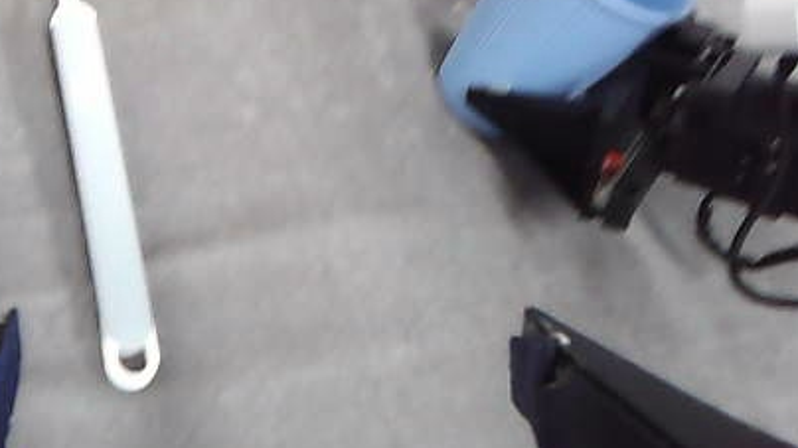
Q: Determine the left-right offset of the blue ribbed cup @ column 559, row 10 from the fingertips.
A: right: 4.7 inches
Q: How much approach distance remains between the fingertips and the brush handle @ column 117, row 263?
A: 7.2 inches
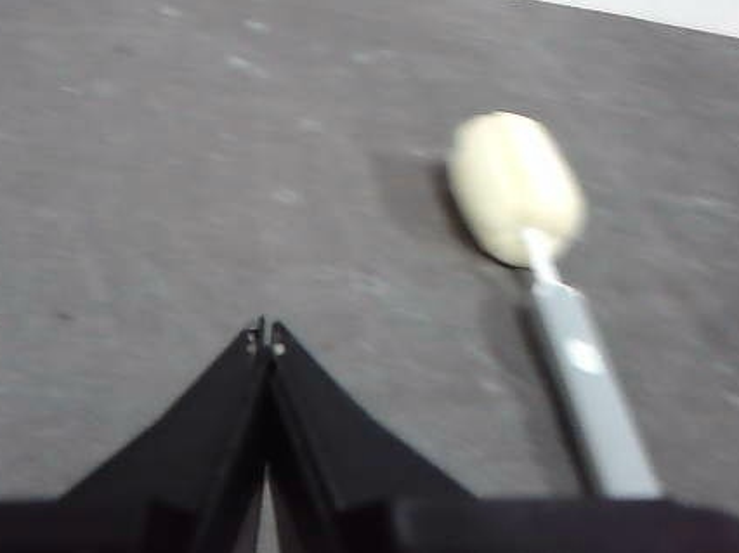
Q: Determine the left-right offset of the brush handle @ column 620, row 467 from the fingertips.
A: right: 4.8 inches
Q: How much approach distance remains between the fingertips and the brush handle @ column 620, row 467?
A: 4.2 inches
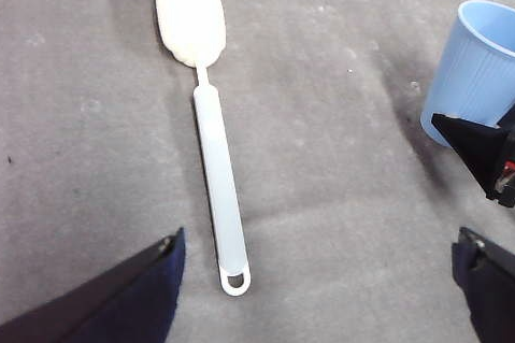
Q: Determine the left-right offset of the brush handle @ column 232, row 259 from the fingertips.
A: left: 2.3 inches
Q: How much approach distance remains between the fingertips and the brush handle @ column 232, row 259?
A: 6.4 inches
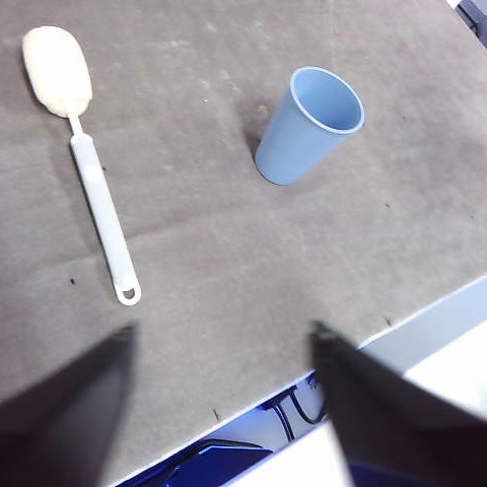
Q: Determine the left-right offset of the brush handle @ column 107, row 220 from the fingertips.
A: left: 4.0 inches
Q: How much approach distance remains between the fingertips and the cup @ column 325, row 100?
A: 15.4 inches
